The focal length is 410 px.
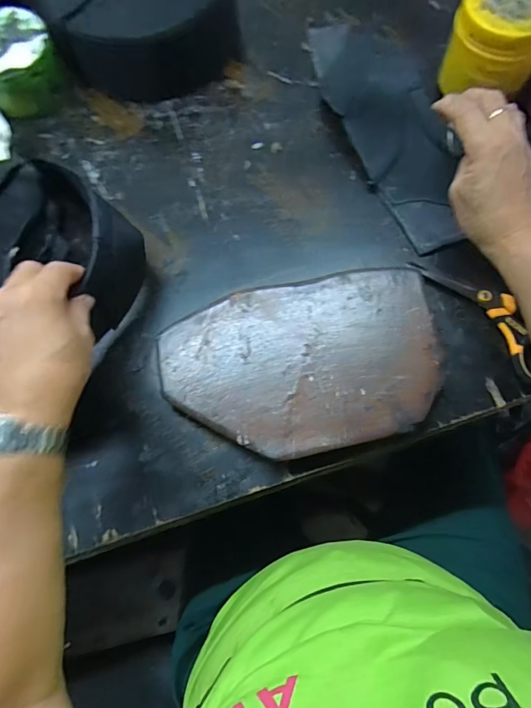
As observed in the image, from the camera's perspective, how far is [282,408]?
0.38m

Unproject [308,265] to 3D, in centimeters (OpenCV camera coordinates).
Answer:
(4.9, -9.4, 46.3)

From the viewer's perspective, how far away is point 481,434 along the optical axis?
0.60 metres

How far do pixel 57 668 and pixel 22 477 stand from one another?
14.0 cm

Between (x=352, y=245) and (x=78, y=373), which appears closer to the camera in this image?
(x=78, y=373)

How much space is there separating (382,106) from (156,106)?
276 mm

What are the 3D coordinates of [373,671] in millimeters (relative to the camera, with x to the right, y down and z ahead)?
(64, 189, 217)

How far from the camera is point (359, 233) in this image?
18.37 inches

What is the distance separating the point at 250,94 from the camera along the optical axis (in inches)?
21.47

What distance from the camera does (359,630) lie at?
0.807 feet

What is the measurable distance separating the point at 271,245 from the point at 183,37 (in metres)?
0.27

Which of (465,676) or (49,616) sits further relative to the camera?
(49,616)

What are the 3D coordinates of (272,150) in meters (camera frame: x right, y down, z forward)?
(0.010, -0.233, 0.514)

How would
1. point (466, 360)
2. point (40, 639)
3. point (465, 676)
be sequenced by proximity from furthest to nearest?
point (466, 360) > point (40, 639) > point (465, 676)

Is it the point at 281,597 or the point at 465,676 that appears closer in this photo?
the point at 465,676

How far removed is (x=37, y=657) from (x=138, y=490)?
15.1 cm

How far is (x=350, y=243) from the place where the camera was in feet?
1.52

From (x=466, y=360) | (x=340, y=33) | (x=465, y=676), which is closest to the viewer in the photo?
(x=465, y=676)

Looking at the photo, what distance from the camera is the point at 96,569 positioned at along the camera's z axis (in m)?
1.01

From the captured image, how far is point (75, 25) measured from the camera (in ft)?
1.63

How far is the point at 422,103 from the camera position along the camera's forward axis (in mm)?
446

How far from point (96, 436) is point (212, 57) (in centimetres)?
47.6

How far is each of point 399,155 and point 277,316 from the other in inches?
8.76
